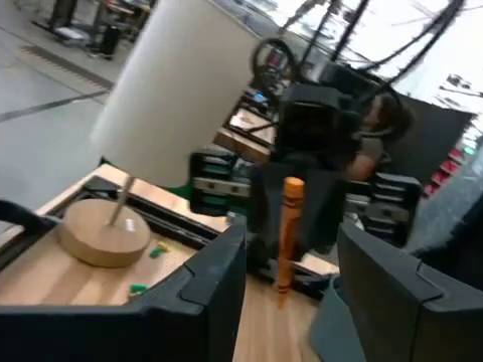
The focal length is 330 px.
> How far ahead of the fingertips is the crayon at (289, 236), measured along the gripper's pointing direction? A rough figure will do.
3in
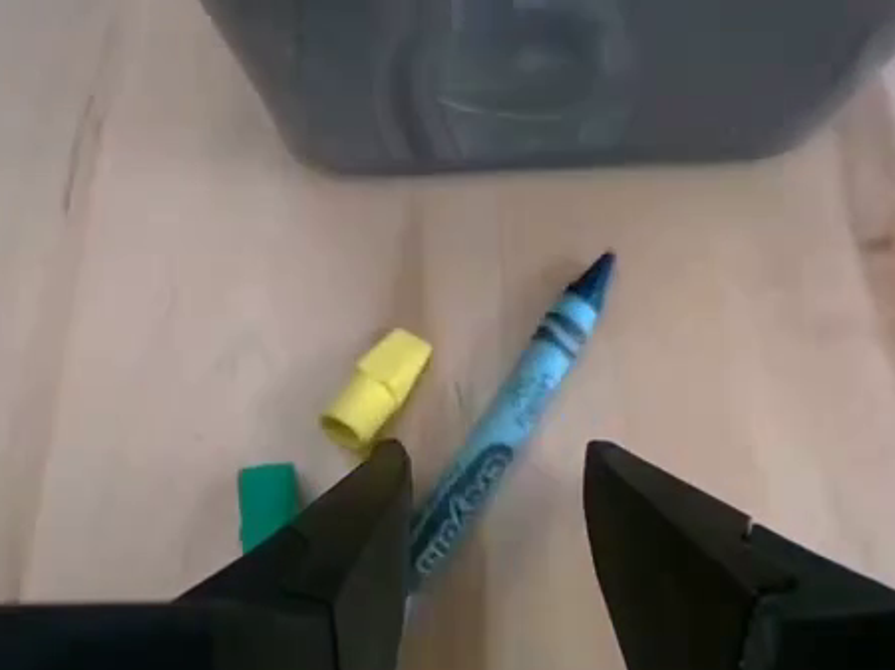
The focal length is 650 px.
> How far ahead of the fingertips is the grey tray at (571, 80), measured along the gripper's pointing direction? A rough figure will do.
1in
